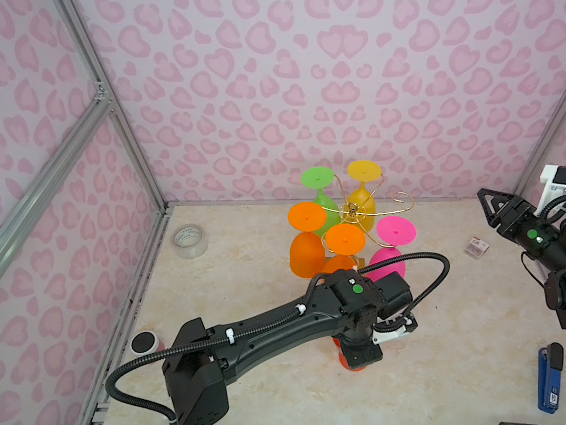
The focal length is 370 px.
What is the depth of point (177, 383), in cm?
47.6
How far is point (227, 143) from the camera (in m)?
1.095
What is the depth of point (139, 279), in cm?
110.0
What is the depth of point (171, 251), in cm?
110.0
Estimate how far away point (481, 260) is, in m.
1.077
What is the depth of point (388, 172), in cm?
118.2
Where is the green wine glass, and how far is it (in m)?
(319, 178), 0.823 m
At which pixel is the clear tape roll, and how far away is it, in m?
(189, 242), 1.125 m
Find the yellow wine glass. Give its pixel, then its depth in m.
(361, 213), 0.766 m
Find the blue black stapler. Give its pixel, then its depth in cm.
(549, 381), 82.9 cm
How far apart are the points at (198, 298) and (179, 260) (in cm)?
14.9
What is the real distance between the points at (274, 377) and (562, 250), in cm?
64.7
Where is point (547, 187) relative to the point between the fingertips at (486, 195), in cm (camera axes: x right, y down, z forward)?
5.8, -0.3, -9.2
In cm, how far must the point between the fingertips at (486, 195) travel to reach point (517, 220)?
11.0
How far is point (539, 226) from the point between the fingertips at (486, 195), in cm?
12.4
